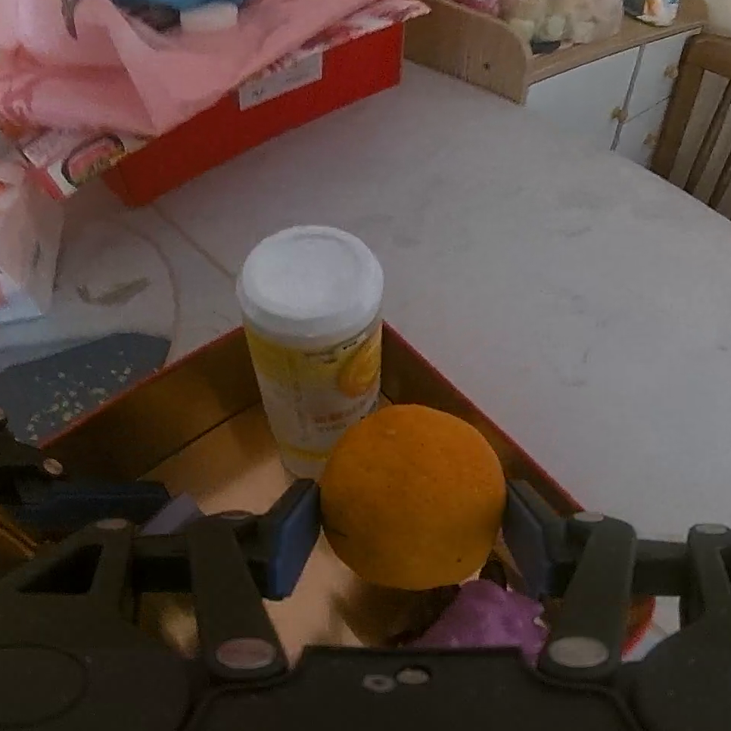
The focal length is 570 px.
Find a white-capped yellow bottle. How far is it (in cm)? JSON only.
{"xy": [310, 285], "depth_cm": 16.2}
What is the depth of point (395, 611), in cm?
20.9
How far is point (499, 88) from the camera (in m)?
0.486
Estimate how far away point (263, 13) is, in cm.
29.6
